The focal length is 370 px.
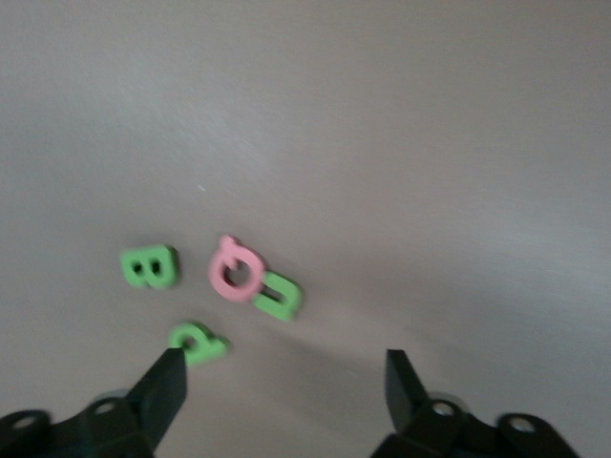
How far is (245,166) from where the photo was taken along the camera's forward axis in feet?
0.730

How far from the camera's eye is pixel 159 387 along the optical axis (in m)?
0.127

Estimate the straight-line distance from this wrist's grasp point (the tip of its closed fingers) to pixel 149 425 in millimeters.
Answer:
62

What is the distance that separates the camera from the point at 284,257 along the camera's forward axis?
0.225 metres

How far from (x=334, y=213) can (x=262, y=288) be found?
2.50 inches

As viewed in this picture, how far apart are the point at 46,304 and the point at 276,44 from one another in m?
0.221

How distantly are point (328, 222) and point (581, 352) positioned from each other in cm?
16.7

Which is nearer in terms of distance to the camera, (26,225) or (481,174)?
(481,174)

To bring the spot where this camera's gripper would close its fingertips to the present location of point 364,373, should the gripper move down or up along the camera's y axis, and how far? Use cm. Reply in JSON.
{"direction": "down", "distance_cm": 2.4}

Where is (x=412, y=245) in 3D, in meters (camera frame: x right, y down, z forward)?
(0.062, 0.008, 0.219)

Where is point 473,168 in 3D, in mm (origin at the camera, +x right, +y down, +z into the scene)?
(95, -37, 213)

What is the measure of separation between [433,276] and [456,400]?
7.8 centimetres

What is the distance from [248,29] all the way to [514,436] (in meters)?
0.229

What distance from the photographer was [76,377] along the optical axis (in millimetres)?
242

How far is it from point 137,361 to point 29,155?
5.84 inches

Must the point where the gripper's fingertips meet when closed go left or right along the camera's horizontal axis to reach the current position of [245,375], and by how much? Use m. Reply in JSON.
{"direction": "left", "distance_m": 0.029}

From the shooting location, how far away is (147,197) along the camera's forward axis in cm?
22.9

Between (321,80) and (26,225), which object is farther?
(26,225)

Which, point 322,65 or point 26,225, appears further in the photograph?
point 26,225

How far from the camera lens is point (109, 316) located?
0.777ft

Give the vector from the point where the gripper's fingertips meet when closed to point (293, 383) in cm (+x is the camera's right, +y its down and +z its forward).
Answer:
(0.1, 3.2, 6.6)

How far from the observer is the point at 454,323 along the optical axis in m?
0.220

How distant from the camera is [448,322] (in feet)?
0.723

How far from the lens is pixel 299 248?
0.224 meters

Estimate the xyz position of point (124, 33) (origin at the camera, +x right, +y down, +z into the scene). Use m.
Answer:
(-0.111, -0.121, 0.222)
